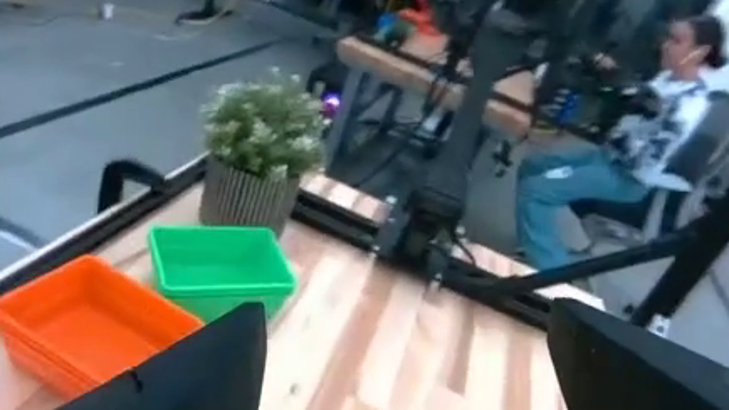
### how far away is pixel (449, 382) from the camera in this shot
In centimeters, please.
It's about 69.2 centimeters away.

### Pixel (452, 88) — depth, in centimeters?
214.5 centimeters from the camera.

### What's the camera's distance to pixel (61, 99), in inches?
Roughly 112.4 inches from the viewpoint.

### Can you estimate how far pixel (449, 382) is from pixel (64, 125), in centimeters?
Somewhere around 259.0 centimeters.

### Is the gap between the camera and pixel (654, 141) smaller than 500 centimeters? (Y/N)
Y

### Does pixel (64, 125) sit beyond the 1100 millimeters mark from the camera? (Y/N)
Y

